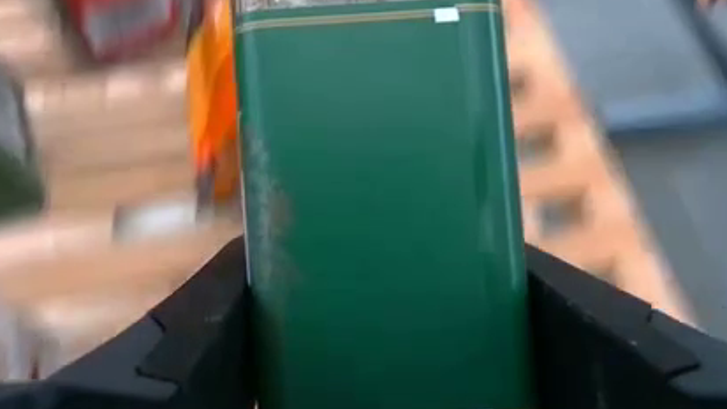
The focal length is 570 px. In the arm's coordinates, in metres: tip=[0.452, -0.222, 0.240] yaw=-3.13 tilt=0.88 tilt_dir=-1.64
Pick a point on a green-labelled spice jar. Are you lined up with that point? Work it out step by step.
Green-labelled spice jar: at (384, 193)
Spot straight below the gripper: (376, 271)
Gap right in the picture ~ -0.004 m
Gap up in the picture ~ 0.001 m
Picture right, in the arm's axes = (cos(yaw), sin(yaw)) = (cos(-3.13), sin(-3.13)) = (-1.000, -0.012)
Picture up, in the arm's axes = (-sin(yaw), cos(yaw)) = (0.012, -1.000)
Move = gap right * picture right + gap up * picture up = -0.004 * (-1.000, -0.012) + 0.001 * (0.012, -1.000) = (0.004, -0.001) m
Goal = tip + move = (0.452, -0.222) + (0.004, -0.001) = (0.456, -0.223) m
Length of the move = sqrt(0.004**2 + (-0.001)**2) = 0.004 m
Lined up (within 0.02 m)? 0.004 < 0.02, so yes
